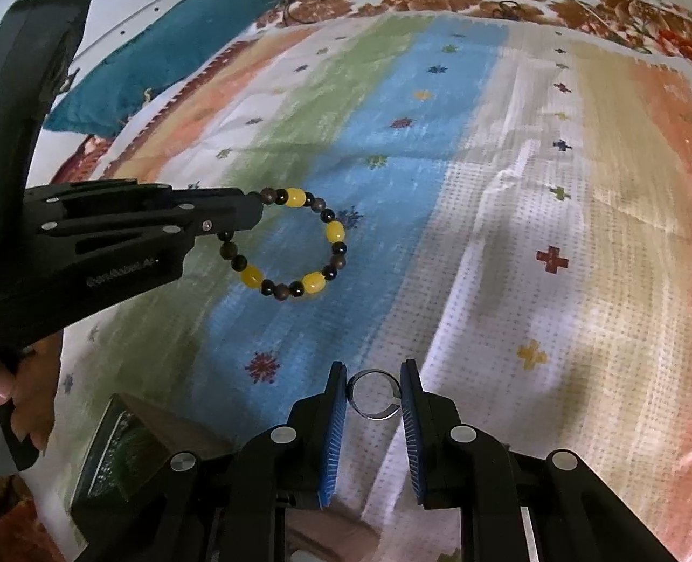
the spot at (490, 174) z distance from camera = 21.3 cm
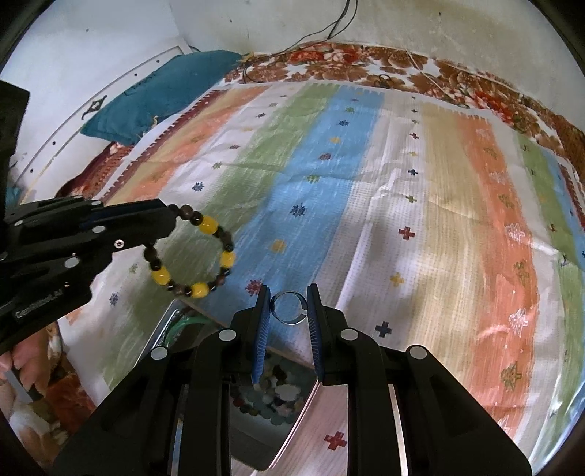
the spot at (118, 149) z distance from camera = 56.7 cm
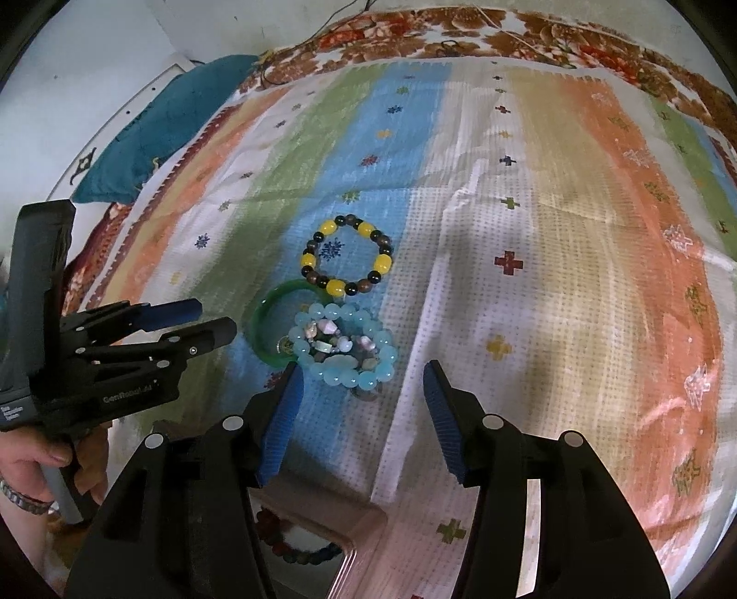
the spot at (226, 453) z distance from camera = 6.1 cm
